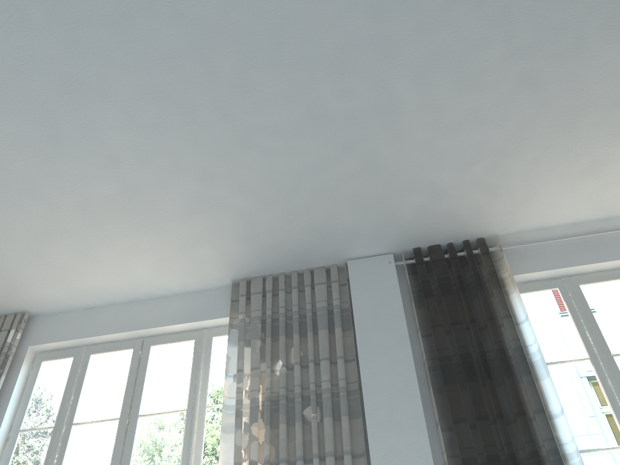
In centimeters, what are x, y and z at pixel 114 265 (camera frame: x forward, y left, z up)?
(432, 157, -21)

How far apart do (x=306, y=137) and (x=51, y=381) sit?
2943 millimetres

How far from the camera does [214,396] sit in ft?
13.3

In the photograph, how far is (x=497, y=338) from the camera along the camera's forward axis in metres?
3.66

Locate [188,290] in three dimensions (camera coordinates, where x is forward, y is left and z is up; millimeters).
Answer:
(4605, 1041, -438)

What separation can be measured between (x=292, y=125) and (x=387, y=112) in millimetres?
599

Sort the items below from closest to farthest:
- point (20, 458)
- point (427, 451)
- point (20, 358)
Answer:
point (427, 451) < point (20, 458) < point (20, 358)

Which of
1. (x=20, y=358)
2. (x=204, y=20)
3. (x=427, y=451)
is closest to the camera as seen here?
(x=204, y=20)

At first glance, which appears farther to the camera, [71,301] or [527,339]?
[71,301]

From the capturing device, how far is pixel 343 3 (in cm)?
282

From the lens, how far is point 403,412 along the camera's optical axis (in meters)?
3.47

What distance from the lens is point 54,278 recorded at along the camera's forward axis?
14.4 ft

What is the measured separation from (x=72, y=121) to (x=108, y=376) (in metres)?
2.12

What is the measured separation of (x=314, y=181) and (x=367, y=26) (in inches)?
45.3

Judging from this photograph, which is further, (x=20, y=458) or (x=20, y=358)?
(x=20, y=358)

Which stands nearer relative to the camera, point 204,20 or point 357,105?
point 204,20

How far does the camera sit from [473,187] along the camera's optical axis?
3855 millimetres

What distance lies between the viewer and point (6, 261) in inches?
166

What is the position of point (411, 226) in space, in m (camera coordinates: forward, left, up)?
(4.13, -0.78, 0.10)

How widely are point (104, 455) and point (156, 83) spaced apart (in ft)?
8.74

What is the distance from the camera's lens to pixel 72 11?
9.16 feet

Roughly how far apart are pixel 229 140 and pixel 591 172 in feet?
8.33

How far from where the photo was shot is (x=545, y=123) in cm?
346
